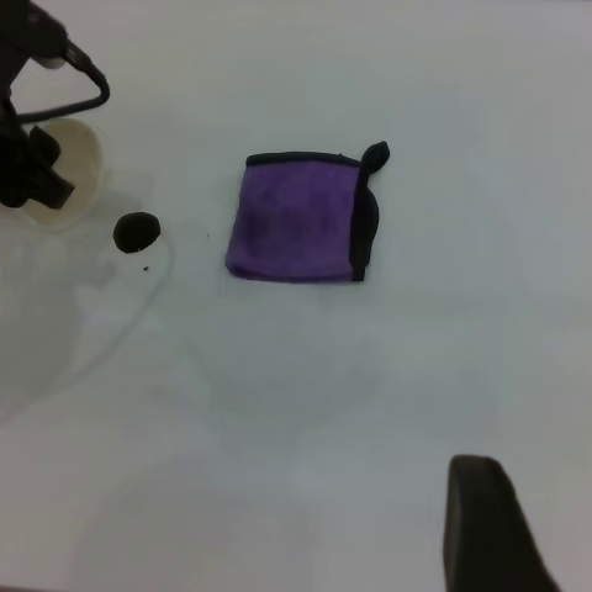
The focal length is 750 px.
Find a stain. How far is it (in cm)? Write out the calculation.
Position in the image: (137, 231)
Endpoints: (113, 237), (159, 227)
Span in pixels = √((159 - 113)² + (237 - 227)²) = 47 px
Actual span ≈ 3.8 cm
Distance = focal length · actual span / span in pixels = 750 · 3.8 / 47 = 60.6 cm
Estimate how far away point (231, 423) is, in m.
0.516
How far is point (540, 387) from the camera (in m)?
0.515
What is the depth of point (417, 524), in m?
0.471
